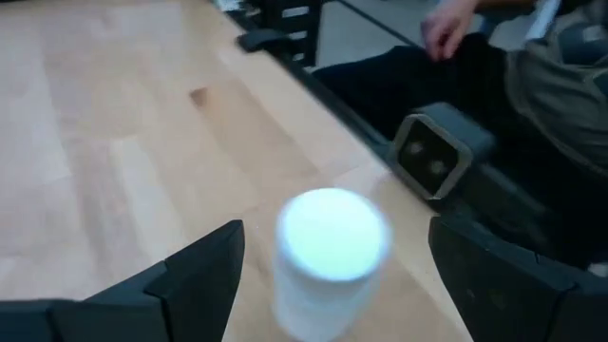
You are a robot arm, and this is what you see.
Quick one: gripper-relative move to the upright white pill bottle at <327, 252>, all three components? -> Go 4 mm left, 0 mm down and 14 mm back.
